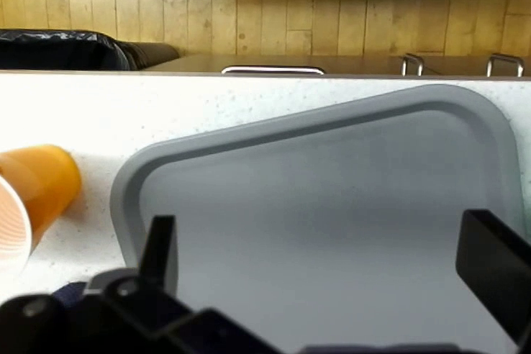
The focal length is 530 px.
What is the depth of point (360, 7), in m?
1.17
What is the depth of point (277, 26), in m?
1.21
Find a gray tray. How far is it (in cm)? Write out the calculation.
Pixel: (318, 197)
Opposite edges: (112, 213), (522, 222)
Size in the image = √((522 - 112)² + (222 - 213)²) = 410 px
True size ≈ 30.8 cm
Depth = focal length × true size / size in the image = 530 × 30.8 / 410 = 39.8 cm
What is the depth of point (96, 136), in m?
0.43
